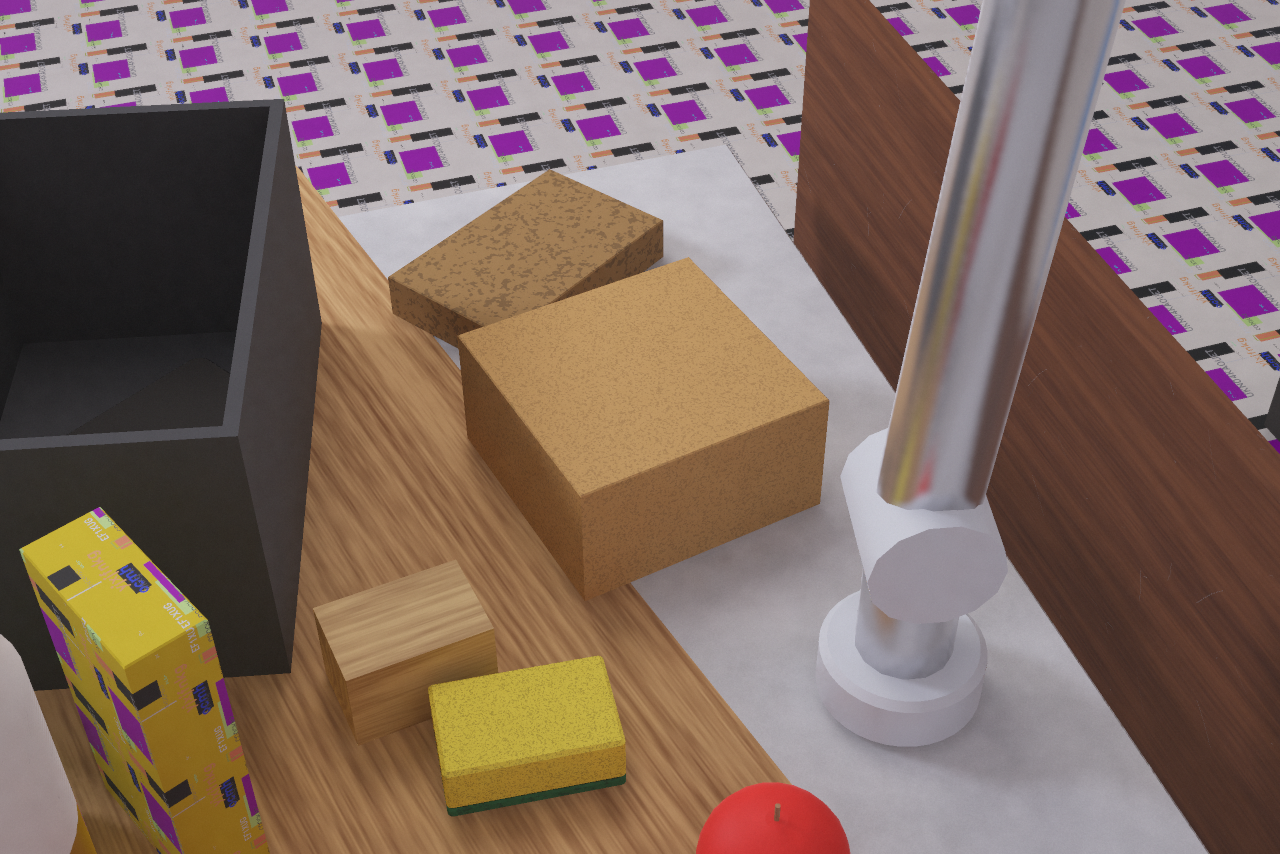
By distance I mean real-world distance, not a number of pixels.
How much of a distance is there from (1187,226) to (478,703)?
207.5 cm

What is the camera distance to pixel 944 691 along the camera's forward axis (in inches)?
32.92

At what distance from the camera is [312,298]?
1074mm

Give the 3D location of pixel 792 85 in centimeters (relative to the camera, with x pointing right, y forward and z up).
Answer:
(26.8, 295.2, 60.0)

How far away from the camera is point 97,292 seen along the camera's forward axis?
3.520 feet

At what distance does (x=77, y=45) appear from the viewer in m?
3.070

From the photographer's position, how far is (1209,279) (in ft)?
8.288

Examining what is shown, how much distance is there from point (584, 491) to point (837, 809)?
8.09 inches

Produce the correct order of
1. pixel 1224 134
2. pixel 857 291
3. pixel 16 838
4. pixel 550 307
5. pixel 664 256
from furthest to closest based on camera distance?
pixel 1224 134, pixel 857 291, pixel 664 256, pixel 550 307, pixel 16 838

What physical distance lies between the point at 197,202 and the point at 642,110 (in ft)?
6.306

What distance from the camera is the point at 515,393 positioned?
0.935m

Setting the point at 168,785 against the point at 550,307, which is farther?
the point at 550,307

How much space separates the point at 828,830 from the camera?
2.454ft

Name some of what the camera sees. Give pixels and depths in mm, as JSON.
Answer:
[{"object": "block", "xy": [403, 647], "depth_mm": 838}]

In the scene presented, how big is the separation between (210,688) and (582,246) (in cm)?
49.1

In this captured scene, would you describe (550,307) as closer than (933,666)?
No

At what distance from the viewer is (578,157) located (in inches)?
109.61

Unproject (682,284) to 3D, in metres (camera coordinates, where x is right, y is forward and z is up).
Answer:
(0.025, 1.008, 0.086)
